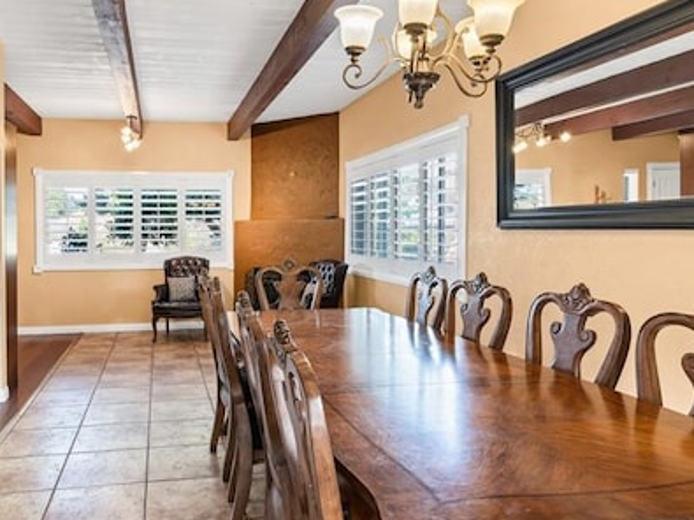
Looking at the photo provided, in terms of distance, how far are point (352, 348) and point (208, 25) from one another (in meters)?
2.71

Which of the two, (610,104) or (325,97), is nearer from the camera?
(610,104)

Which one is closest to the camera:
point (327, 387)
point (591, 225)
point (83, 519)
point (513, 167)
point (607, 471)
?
point (607, 471)

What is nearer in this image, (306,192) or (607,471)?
(607,471)

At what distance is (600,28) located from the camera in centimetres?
298

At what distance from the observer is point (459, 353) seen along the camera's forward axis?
7.98ft

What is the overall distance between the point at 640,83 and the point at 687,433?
1.85m

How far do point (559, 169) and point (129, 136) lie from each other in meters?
4.97

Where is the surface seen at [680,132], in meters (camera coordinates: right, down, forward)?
(1.40, -0.54, 2.53)

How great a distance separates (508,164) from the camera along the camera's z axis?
12.2ft

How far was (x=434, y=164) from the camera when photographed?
193 inches

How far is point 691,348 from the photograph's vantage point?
257 cm

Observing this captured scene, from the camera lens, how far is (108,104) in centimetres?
656

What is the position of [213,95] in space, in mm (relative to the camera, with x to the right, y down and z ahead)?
(-1437, -1762, 6204)

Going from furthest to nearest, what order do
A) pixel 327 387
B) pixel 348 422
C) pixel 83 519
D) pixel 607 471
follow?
1. pixel 83 519
2. pixel 327 387
3. pixel 348 422
4. pixel 607 471

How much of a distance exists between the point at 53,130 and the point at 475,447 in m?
7.53

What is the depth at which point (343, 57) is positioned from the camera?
4926 millimetres

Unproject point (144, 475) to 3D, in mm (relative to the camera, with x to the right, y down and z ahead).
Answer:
(-1073, 1139, 3067)

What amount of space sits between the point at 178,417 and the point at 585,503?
11.3 ft

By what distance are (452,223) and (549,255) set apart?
1252mm

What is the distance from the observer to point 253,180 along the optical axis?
7938 mm

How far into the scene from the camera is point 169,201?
7.74m

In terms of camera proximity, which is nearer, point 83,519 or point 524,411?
point 524,411
